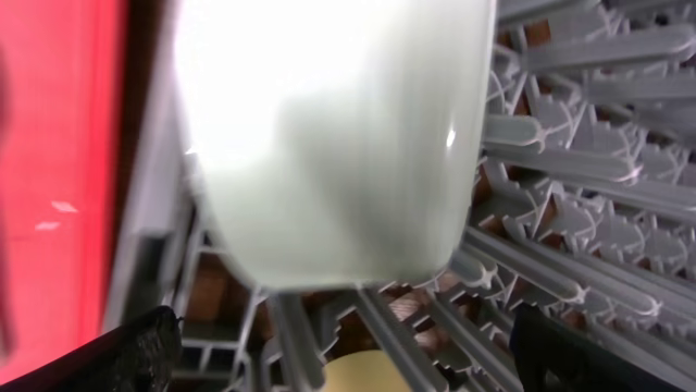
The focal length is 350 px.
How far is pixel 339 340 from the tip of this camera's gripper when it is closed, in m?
0.141

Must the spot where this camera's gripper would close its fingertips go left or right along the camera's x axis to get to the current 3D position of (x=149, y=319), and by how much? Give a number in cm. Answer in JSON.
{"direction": "left", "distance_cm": 4.6}

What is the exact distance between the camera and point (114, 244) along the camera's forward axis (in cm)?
16.8

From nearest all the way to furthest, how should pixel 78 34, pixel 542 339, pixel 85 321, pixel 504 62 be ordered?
pixel 542 339 < pixel 78 34 < pixel 85 321 < pixel 504 62

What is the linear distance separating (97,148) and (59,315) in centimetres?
8.4

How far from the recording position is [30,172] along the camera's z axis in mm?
152

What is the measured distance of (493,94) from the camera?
202 millimetres

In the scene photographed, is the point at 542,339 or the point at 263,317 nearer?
the point at 542,339

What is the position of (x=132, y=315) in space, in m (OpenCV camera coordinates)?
(-0.108, 0.061, 0.178)

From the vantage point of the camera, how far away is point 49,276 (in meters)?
0.164

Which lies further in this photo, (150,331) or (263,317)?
(263,317)

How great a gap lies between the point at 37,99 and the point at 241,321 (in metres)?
0.140

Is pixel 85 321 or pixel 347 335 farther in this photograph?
pixel 347 335

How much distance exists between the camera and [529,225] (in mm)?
233

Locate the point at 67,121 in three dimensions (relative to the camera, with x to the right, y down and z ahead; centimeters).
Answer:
(-12.0, -3.2, 15.2)

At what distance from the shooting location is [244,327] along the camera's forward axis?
195mm

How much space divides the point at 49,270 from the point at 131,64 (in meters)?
0.103

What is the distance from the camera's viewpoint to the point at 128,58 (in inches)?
5.97

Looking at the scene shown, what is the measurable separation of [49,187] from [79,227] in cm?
2.1

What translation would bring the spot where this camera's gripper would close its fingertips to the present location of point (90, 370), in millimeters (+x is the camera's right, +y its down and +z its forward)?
(-46, -3, -32)

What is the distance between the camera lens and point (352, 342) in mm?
223

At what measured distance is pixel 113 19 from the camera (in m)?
0.147

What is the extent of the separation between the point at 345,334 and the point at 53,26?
21.1 cm

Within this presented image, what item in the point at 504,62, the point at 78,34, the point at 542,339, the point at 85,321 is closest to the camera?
the point at 542,339

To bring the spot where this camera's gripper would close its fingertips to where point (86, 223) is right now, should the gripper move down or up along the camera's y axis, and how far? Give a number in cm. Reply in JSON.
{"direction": "up", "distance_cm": 2.2}

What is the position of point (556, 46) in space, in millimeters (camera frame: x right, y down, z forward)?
(118, -83, 195)

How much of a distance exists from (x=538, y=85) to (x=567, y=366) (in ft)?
0.610
